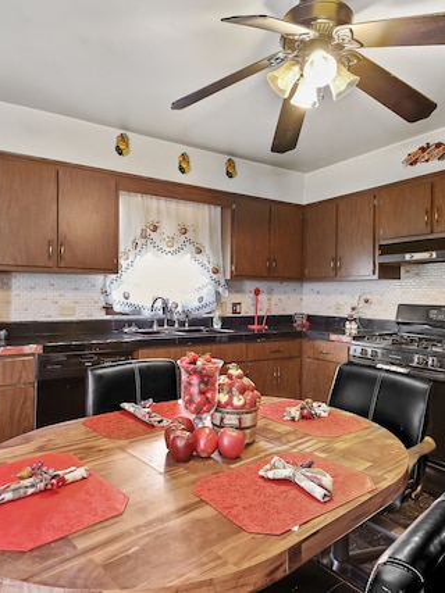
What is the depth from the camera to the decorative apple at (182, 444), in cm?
119.5
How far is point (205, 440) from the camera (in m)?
1.233
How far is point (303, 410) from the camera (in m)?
1.663
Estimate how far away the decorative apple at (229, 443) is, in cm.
123.1
